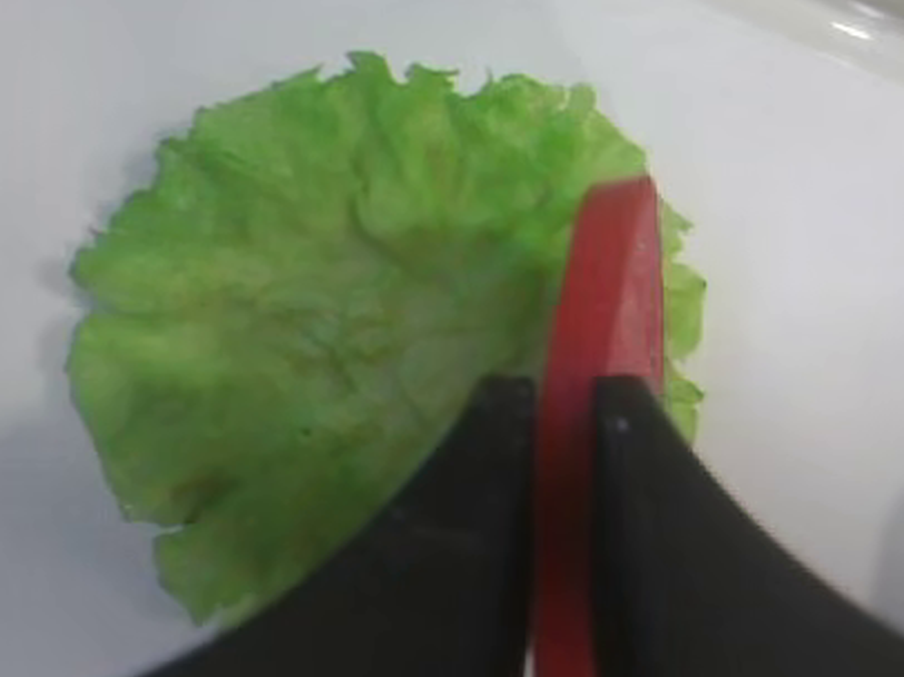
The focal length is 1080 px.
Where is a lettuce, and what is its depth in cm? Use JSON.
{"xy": [350, 315], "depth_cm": 20.7}
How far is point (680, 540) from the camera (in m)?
0.08
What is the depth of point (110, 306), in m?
0.20
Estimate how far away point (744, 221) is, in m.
0.24
